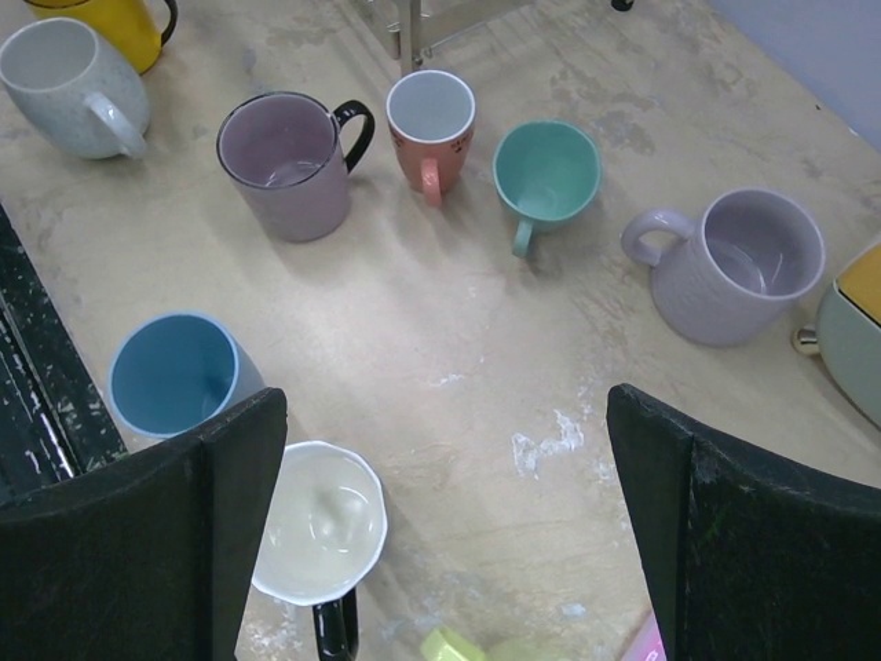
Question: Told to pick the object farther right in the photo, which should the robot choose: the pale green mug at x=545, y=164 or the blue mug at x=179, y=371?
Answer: The pale green mug.

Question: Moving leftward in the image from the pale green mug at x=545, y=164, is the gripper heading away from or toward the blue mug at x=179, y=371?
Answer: Toward.

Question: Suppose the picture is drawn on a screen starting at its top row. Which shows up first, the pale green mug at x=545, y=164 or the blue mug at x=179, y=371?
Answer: The pale green mug.

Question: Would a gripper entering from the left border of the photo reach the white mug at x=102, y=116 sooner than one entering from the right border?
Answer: Yes.

